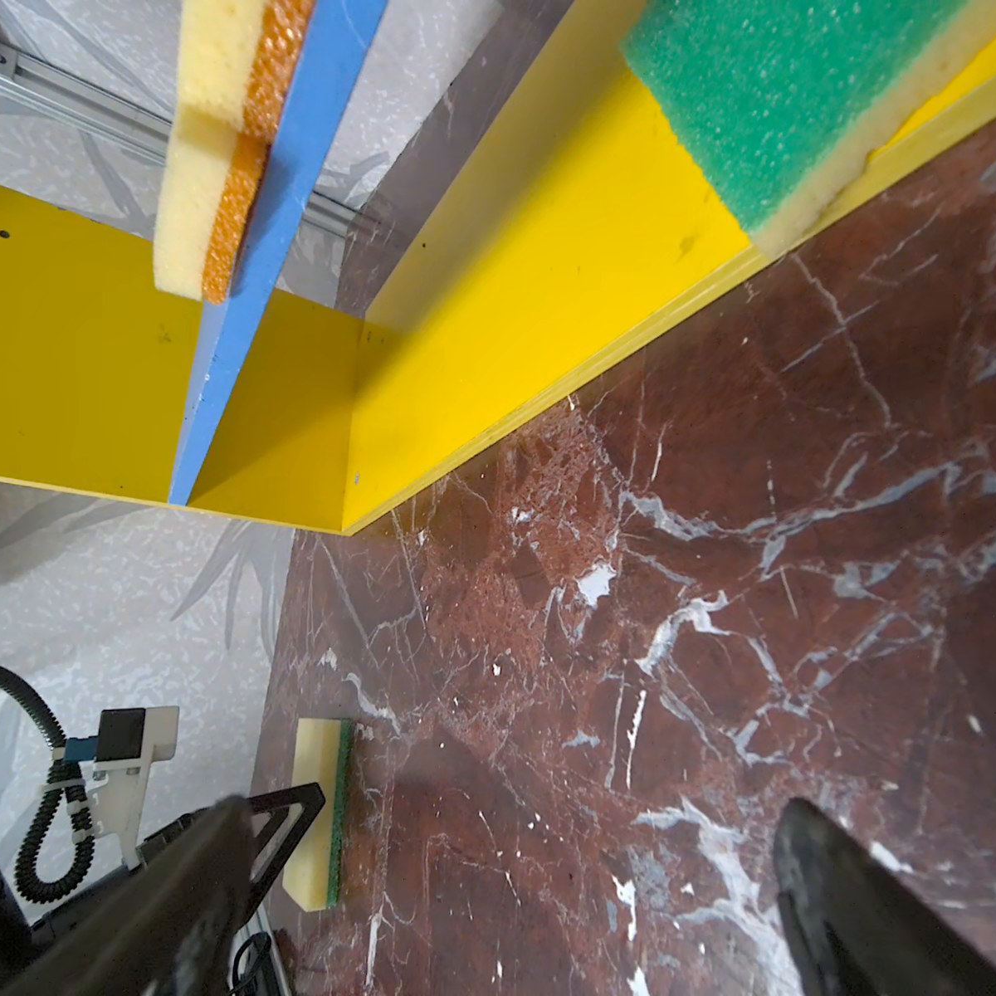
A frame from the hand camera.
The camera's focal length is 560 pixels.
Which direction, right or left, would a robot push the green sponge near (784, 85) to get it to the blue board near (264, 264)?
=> left
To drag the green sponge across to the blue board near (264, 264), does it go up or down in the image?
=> down
